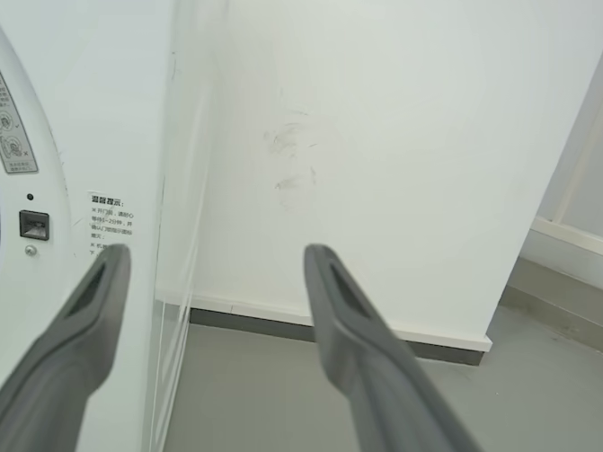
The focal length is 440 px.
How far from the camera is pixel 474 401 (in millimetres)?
1024

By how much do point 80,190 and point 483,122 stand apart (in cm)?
84.2

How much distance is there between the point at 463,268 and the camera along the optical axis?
105.3 cm

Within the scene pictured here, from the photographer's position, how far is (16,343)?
349 millimetres

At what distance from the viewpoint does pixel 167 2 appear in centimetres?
25.0

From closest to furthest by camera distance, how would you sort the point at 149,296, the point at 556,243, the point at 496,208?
the point at 149,296, the point at 496,208, the point at 556,243

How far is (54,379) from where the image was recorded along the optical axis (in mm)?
69

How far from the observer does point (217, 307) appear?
1033 millimetres

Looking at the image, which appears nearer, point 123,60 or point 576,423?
point 123,60

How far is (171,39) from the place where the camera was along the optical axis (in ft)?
0.850

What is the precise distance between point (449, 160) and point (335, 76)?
286mm

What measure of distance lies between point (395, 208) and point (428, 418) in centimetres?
93.3

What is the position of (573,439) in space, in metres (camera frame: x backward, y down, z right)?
(-0.976, 0.424, 0.532)

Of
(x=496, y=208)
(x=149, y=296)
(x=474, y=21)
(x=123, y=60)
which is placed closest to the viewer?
(x=123, y=60)

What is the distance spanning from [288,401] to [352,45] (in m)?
0.693

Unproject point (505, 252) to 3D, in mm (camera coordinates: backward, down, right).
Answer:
(-1046, 55, 426)

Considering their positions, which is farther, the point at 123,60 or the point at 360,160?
the point at 360,160

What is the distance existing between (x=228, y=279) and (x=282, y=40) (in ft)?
1.692

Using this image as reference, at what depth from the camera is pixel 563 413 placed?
1.050 meters

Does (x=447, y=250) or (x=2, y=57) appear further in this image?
(x=447, y=250)

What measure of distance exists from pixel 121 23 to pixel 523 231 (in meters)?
0.964

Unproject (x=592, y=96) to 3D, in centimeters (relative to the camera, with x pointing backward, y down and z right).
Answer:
(-144.0, -37.0, 82.0)

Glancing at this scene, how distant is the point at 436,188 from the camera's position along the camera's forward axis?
38.68 inches
